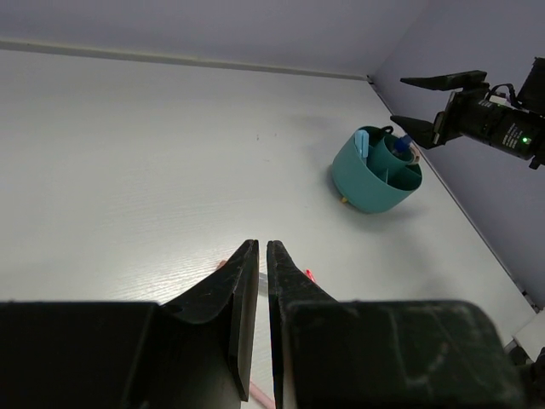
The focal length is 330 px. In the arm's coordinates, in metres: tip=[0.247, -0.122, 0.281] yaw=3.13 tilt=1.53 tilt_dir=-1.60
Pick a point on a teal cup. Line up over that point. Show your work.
Teal cup: pixel (375, 185)
Where the gripper would land: (166, 365)
Error right in the image ≈ 0.271 m
Error up in the image ≈ 0.277 m
Image right, in the arm's axes = (cos(yaw), sin(yaw)) = (cos(3.13), sin(3.13)) = (-1.000, 0.012)
Image up, in the arm's axes = (-sin(yaw), cos(yaw)) = (-0.012, -1.000)
Move = error right × image right + error up × image up = 0.271 × (-1.000, 0.012) + 0.277 × (-0.012, -1.000) = (-0.274, -0.274) m
New position = tip + move = (0.247, -0.122) + (-0.274, -0.274) = (-0.027, -0.396) m
Length of the move = √((-0.274)² + (-0.274)²) = 0.387 m
Lined up to begin with (within 0.02 m)? 0.387 ≥ 0.02, so no
